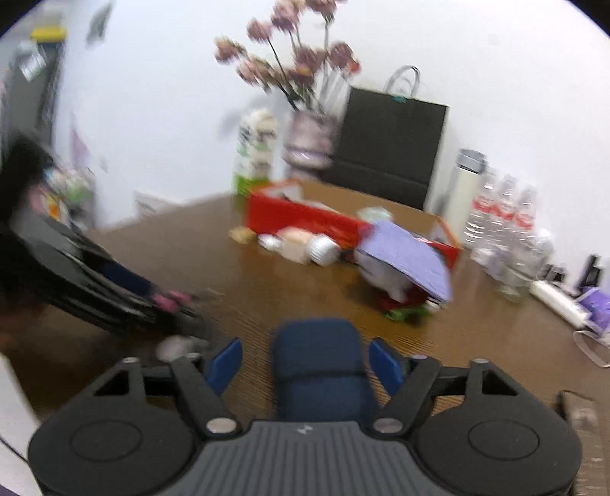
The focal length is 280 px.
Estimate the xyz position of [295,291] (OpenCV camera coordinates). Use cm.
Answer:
(-1.3, 1.9, 32.0)

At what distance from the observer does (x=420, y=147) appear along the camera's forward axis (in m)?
0.55

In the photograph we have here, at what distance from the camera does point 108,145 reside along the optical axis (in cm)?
113.4

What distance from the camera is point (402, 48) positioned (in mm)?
547

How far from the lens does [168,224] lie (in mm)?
438

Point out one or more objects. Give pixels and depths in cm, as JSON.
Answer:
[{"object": "blue pouch", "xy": [320, 366], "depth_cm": 17.6}]

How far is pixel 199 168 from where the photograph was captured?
3.138 ft

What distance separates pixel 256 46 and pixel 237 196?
0.55 metres

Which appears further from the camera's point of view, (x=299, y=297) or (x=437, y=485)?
(x=299, y=297)

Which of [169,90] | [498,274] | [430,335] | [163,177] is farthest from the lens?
[163,177]

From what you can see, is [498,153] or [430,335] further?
[498,153]

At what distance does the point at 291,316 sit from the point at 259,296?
4.4 centimetres

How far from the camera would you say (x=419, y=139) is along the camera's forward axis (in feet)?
1.80

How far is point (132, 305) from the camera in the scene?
159 millimetres

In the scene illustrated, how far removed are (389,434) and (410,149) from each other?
2.107ft

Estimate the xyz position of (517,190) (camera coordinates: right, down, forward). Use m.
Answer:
(0.547, -0.217, 0.562)

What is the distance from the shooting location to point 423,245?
0.34m

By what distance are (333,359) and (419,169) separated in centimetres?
54.0
